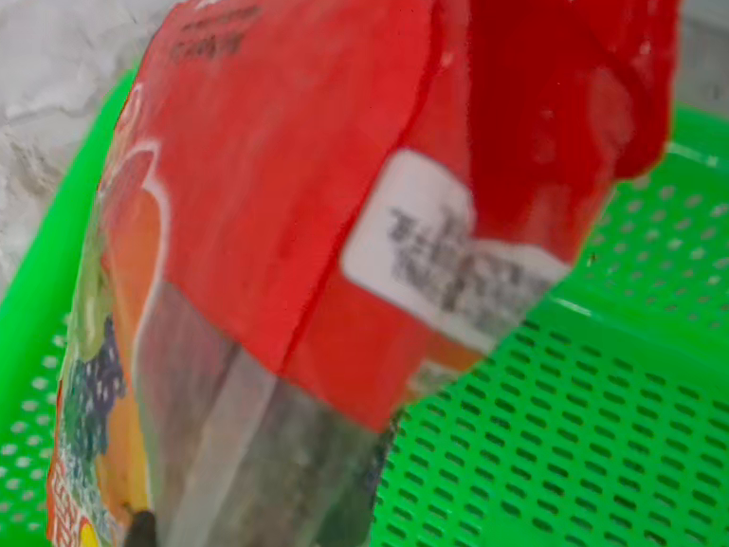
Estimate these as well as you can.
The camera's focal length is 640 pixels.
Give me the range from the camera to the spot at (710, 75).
about 34.7 centimetres
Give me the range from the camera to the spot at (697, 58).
about 34.8 centimetres
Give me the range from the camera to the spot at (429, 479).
about 28.1 centimetres
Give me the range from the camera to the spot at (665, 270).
about 27.2 centimetres
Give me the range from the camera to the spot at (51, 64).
about 31.2 centimetres
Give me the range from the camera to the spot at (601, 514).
about 28.6 centimetres
